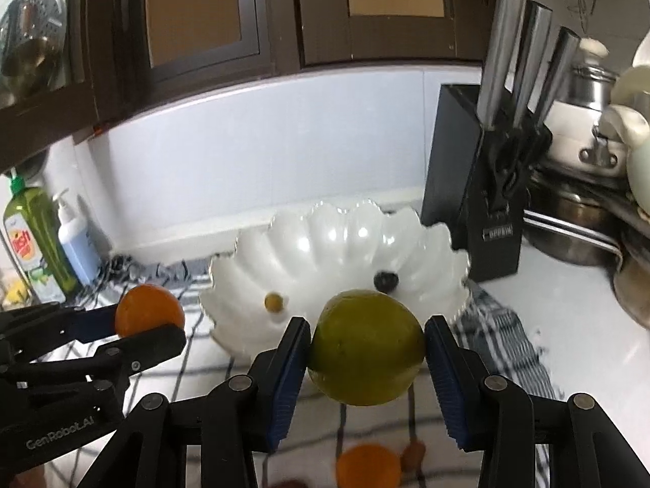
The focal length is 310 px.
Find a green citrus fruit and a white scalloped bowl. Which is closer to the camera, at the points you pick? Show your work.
Green citrus fruit: pixel (367, 353), depth ≈ 10.5 cm
White scalloped bowl: pixel (313, 257), depth ≈ 42.1 cm
Comparison: 10.5 < 42.1
Closer: green citrus fruit
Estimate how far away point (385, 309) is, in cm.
11.4
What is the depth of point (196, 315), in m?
0.352
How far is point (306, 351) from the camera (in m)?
0.113
